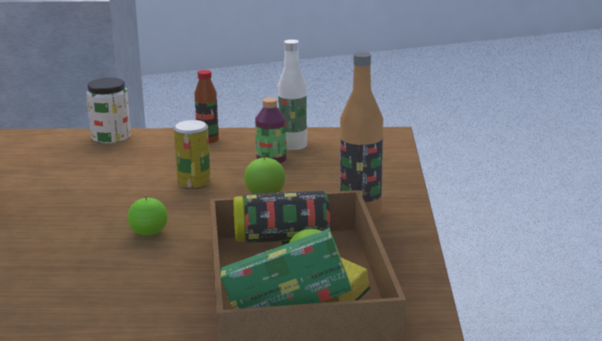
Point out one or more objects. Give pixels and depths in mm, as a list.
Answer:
- can [192,154]: 1843 mm

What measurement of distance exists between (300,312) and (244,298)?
83mm

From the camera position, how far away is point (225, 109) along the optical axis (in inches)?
174.86

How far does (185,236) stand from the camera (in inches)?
66.33

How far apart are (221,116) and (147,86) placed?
616 mm

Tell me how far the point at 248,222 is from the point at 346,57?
3761 mm

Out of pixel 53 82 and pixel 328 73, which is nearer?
pixel 53 82

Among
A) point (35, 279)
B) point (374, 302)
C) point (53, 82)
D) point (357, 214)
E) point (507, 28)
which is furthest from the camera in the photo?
point (507, 28)

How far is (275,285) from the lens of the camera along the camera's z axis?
1.331 meters

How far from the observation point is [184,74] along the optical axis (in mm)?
4954

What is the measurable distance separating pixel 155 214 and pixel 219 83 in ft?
10.489

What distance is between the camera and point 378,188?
1.714 meters

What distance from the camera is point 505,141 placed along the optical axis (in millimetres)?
4001

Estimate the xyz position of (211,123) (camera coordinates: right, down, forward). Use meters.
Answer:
(-0.194, -0.101, 2.091)

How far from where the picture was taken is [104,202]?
71.82 inches

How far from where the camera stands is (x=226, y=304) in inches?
57.50

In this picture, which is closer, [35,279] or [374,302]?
[374,302]

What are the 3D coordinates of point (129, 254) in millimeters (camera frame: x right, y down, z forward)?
(-290, 142, 1623)
